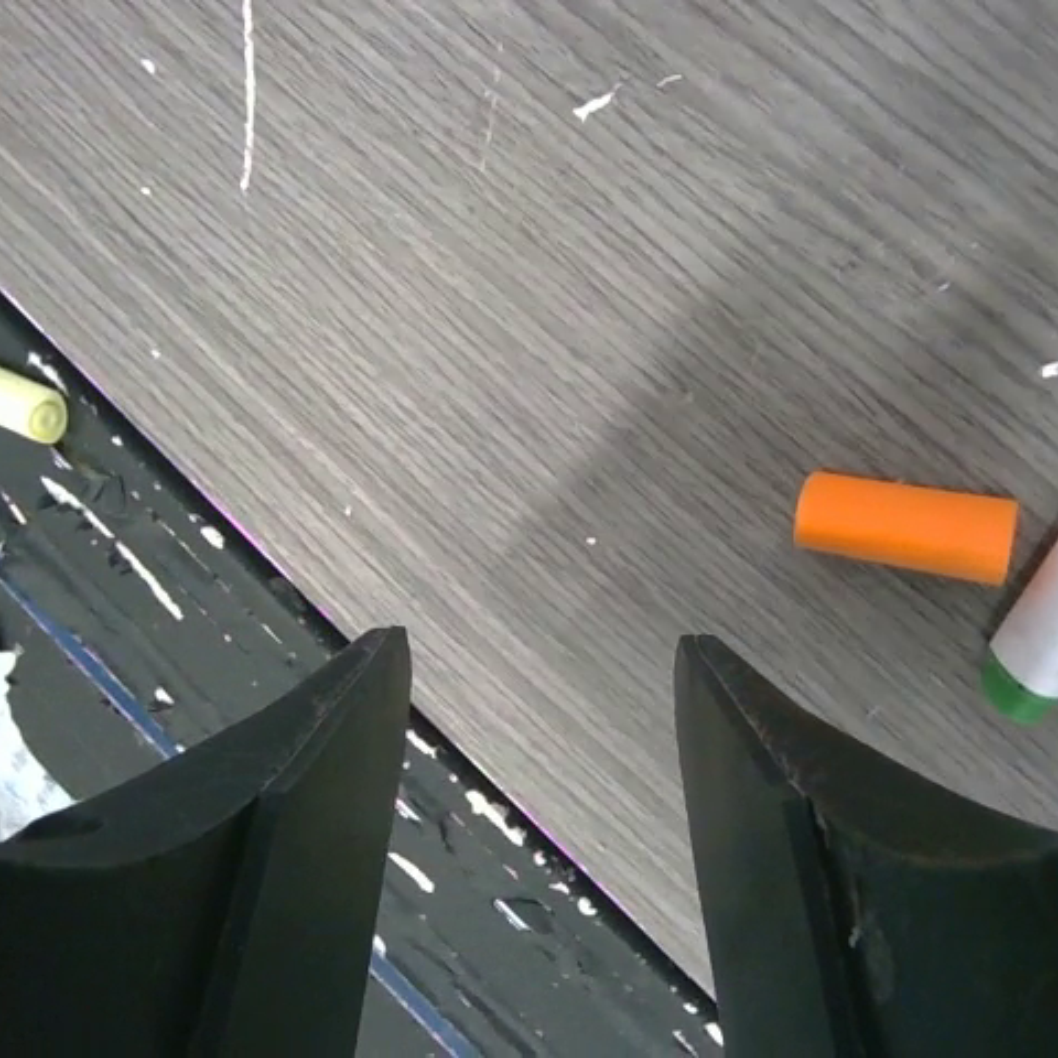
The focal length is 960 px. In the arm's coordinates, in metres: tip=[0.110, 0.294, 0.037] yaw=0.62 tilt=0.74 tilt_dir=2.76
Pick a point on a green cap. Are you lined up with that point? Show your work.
Green cap: at (1023, 706)
Spot straight below the gripper: (603, 603)
Error right in the image: about 0.070 m
Error up in the image: about -0.003 m
Image right, in the arm's axes = (cos(yaw), sin(yaw)) = (cos(0.62), sin(0.62)) = (0.814, 0.581)
Image up, in the arm's axes = (-sin(yaw), cos(yaw)) = (-0.581, 0.814)
Move = error right * image right + error up * image up = 0.070 * (0.814, 0.581) + (-0.003) * (-0.581, 0.814) = (0.059, 0.038) m
New position = tip + move = (0.110, 0.294) + (0.059, 0.038) = (0.169, 0.332) m
Distance to move = sqrt(0.059^2 + 0.038^2) = 0.070 m
Lined up (within 0.02 m)? 0.070 >= 0.02, so no
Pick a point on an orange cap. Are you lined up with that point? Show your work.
Orange cap: at (913, 527)
Spot straight below the gripper: (603, 603)
Error right in the image: about 0.052 m
Error up in the image: about 0.022 m
Image right, in the arm's axes = (cos(yaw), sin(yaw)) = (cos(0.62), sin(0.62)) = (0.814, 0.581)
Image up, in the arm's axes = (-sin(yaw), cos(yaw)) = (-0.581, 0.814)
Move = error right * image right + error up * image up = 0.052 * (0.814, 0.581) + 0.022 * (-0.581, 0.814) = (0.030, 0.048) m
New position = tip + move = (0.110, 0.294) + (0.030, 0.048) = (0.140, 0.342) m
Distance to move = sqrt(0.030^2 + 0.048^2) = 0.057 m
Lined up (within 0.02 m)? 0.057 >= 0.02, so no
